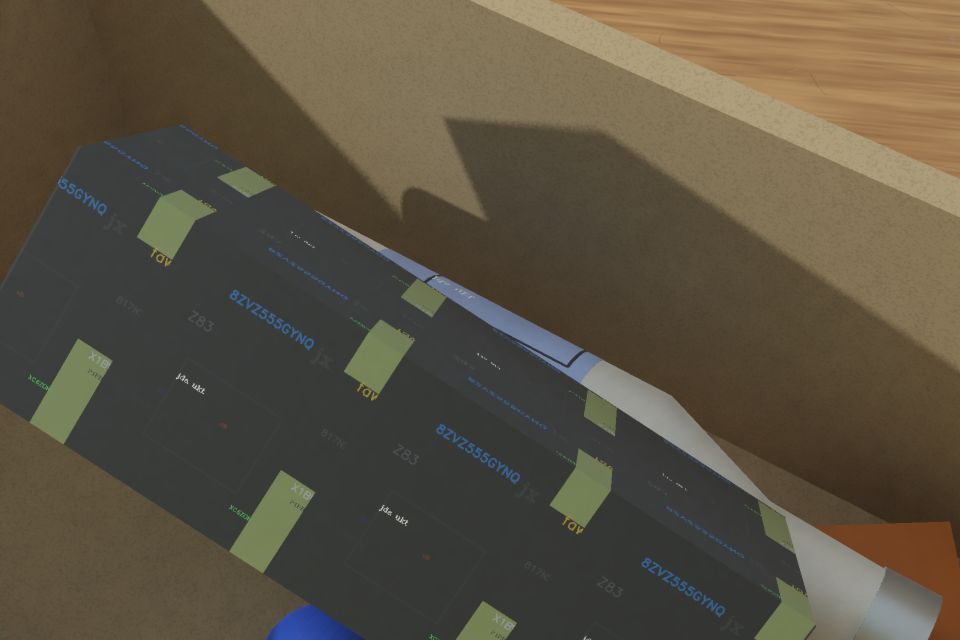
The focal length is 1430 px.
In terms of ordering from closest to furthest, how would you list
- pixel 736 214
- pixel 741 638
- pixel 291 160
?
pixel 741 638 → pixel 736 214 → pixel 291 160

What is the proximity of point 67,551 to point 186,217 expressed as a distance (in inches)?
8.12

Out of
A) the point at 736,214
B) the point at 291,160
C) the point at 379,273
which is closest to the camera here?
the point at 379,273

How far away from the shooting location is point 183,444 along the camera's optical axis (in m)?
0.328

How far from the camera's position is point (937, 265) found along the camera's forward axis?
368mm

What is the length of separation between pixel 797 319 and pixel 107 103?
27.5cm

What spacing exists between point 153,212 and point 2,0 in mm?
179

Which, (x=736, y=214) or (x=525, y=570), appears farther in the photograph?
(x=736, y=214)

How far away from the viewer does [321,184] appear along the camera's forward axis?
512 millimetres

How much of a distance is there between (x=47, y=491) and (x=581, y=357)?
200 mm

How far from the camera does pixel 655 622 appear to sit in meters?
0.324

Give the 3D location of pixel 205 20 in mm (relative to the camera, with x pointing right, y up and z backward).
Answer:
(-89, 98, -464)

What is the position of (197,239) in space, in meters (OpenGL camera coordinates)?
(-0.063, 0.018, -0.318)

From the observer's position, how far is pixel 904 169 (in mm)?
357

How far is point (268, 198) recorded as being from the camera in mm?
370

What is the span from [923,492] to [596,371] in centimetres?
12.6

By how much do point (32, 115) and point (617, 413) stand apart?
0.808 ft

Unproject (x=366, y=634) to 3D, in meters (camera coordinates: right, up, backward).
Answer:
(-0.026, -0.073, -0.333)

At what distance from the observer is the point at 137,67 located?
1.691ft

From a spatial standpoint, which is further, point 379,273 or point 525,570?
point 379,273

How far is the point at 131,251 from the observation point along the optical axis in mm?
320

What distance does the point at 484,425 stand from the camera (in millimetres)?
319
